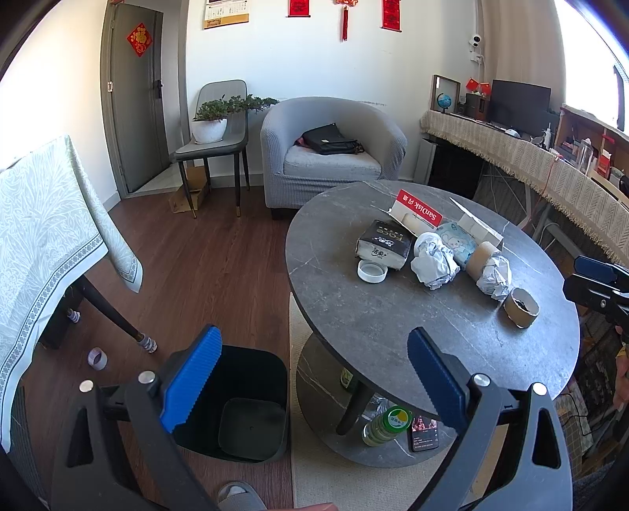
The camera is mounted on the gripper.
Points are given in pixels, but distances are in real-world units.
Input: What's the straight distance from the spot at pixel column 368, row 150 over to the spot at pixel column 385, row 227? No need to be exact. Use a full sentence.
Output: Between the spot at pixel column 368, row 150 and the spot at pixel column 385, row 227, the distance is 1128 millimetres.
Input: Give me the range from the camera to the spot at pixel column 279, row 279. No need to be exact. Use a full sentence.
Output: The camera sees the spot at pixel column 279, row 279 at a depth of 968 millimetres.
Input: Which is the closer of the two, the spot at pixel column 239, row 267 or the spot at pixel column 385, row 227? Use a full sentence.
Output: Of the spot at pixel column 239, row 267 and the spot at pixel column 385, row 227, the one in front from the camera's view is the spot at pixel column 385, row 227.
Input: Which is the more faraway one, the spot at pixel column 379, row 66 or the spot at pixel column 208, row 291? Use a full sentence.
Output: Checking the spot at pixel column 379, row 66 against the spot at pixel column 208, row 291, the farther from the camera turns out to be the spot at pixel column 379, row 66.
